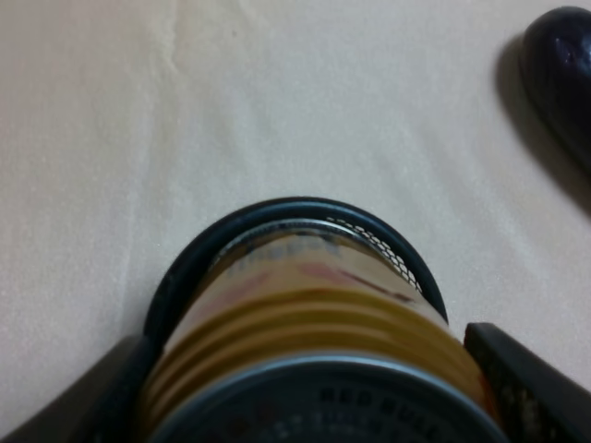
The vector from the purple eggplant seen at (563, 74) to the point at (548, 16) has a length of 2.7cm.
The depth of the point at (426, 205) is 26.4cm.
The distance from the camera to the point at (578, 134) is 24.0cm.
Measured from the camera, the closer of the purple eggplant seen at (563, 74) and the point at (319, 429) is the point at (319, 429).
As far as I can tell, the point at (497, 98) is 26.9cm from the camera.
The range from the camera to the point at (548, 16) is 24.0cm.
The direct distance between the point at (319, 429) and the point at (518, 245) works out to 21.8cm.
distance from the point at (416, 72) to the point at (426, 205) is roughly 6.2cm
